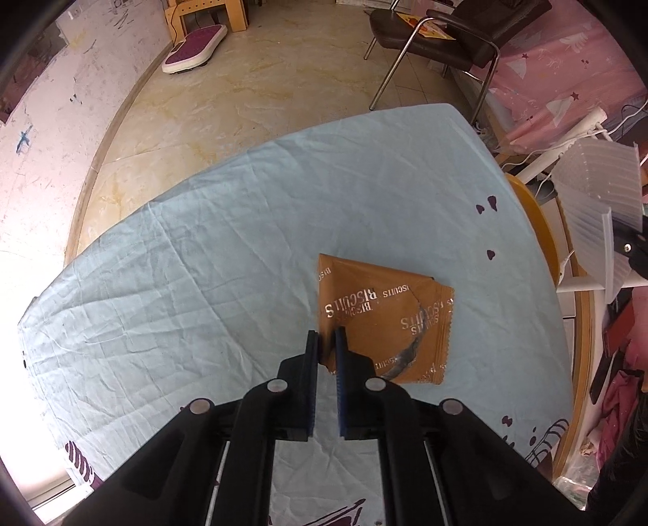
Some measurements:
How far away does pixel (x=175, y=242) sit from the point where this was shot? 5.4 in
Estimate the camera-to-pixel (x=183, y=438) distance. 2.1 in
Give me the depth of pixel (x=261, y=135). 37.9 in
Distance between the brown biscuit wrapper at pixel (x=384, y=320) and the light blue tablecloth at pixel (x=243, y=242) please 3.6 in
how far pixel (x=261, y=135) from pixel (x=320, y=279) 42.9 in
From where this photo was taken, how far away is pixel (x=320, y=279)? 5.1 in
